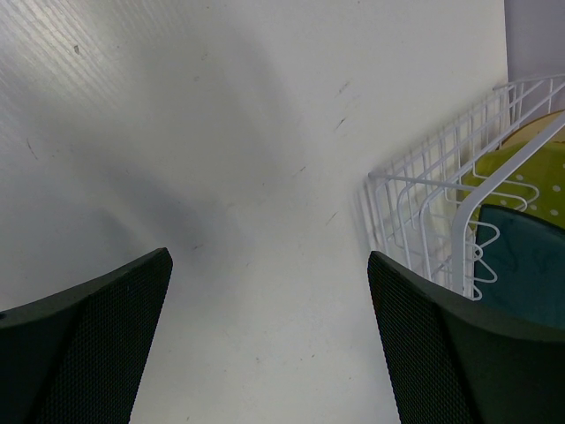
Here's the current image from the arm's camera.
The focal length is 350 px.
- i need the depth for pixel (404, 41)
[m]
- About 0.306m.
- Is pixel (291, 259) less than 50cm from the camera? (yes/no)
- yes
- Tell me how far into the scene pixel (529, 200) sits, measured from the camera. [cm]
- The depth is 37.5cm.
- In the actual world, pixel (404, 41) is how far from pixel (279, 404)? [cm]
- The distance is about 37.8cm.
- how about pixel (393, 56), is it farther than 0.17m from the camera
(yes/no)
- yes
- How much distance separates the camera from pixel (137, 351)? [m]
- Approximately 0.117m.
